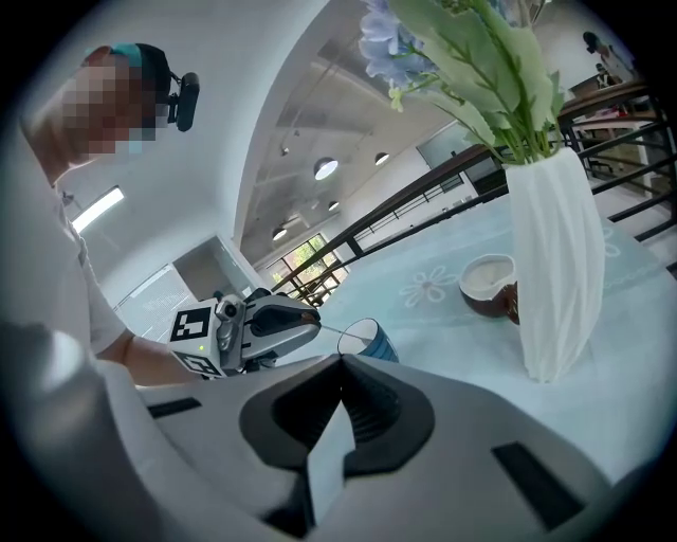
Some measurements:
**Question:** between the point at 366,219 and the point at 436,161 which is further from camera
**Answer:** The point at 436,161

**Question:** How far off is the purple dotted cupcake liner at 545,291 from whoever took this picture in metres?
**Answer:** No purple dotted cupcake liner visible

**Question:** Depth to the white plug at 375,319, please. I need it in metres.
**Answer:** White plug not found

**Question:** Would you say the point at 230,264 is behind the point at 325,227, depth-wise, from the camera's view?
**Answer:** No

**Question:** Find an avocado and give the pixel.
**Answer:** Not visible

